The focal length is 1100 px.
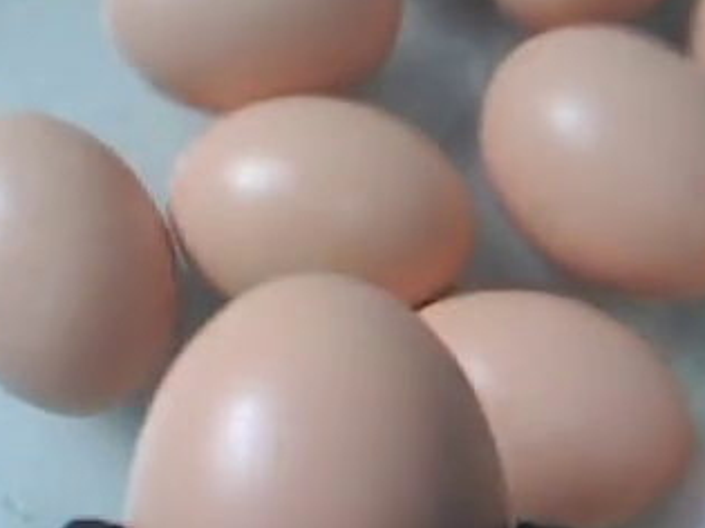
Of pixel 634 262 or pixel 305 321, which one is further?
pixel 634 262

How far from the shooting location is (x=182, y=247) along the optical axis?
200 millimetres

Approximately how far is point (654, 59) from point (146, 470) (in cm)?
12.2

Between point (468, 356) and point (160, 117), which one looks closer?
point (468, 356)

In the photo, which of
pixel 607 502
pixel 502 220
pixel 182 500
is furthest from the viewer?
pixel 502 220

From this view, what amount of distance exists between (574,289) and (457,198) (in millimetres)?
42

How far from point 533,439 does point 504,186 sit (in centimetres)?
5.3

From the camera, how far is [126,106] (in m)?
0.240

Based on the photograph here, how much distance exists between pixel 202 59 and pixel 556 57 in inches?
2.51

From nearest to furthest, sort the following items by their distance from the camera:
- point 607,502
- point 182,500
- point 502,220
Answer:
point 182,500, point 607,502, point 502,220

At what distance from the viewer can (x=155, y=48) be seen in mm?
206

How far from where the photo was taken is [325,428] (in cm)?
10.3

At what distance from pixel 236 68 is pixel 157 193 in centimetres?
4.2

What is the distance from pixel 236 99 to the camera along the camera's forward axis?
0.206 meters

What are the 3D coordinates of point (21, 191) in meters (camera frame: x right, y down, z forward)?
(-0.055, -0.012, 0.184)

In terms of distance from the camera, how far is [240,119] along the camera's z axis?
19.3 cm

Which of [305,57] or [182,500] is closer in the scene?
[182,500]

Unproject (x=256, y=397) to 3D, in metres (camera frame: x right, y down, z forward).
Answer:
(-0.009, 0.013, 0.105)

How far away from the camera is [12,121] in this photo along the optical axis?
0.638 ft

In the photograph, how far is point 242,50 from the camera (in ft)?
0.656

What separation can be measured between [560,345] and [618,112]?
0.142 ft

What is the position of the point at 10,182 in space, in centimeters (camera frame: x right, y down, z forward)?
(-5.7, -1.4, 18.4)

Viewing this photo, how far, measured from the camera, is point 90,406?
7.38 inches
